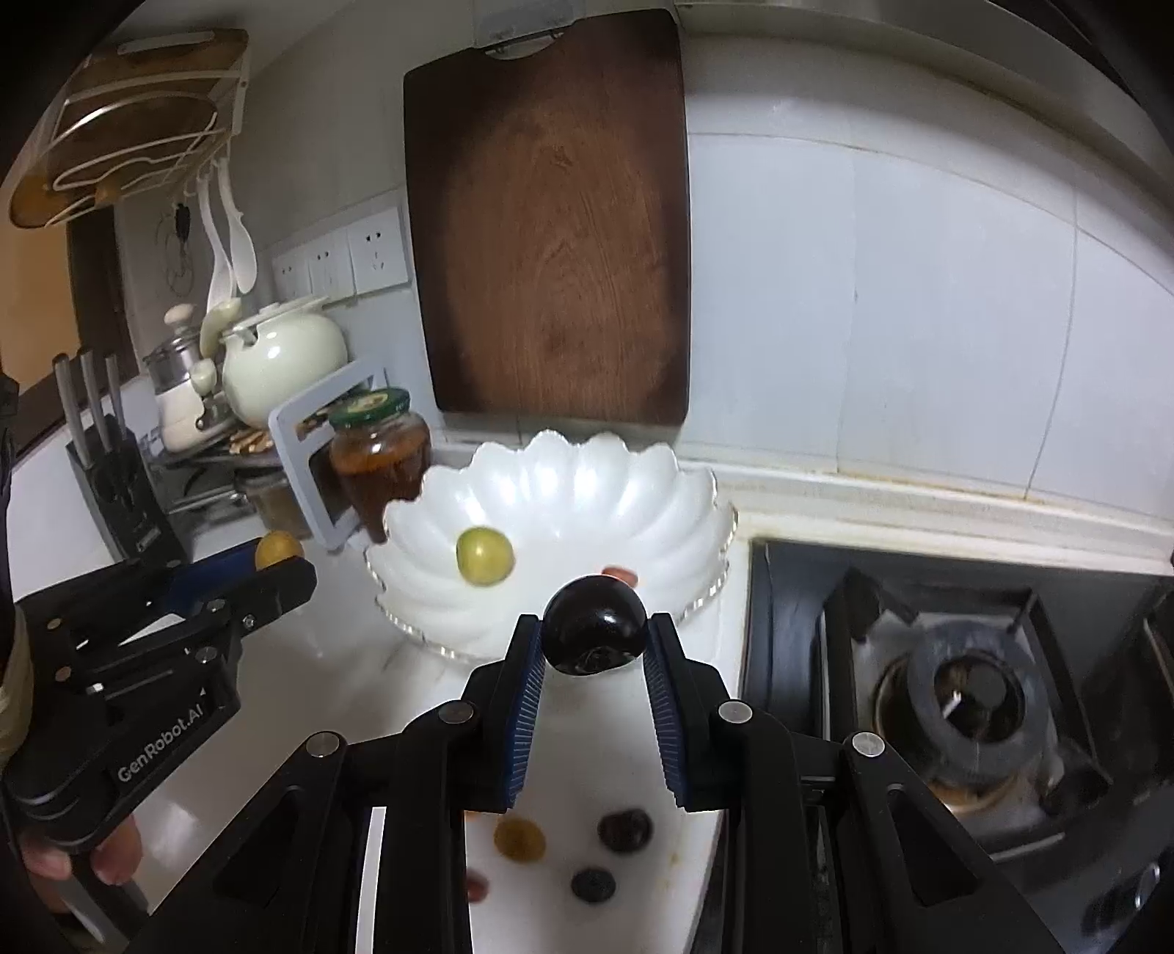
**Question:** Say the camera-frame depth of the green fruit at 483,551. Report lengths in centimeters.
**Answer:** 34.8 centimeters

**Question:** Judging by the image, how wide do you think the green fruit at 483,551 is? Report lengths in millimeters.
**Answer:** 46 millimeters

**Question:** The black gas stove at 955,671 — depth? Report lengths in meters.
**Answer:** 0.205 meters

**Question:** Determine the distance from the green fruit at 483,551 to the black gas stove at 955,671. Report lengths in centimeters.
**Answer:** 35.5 centimeters

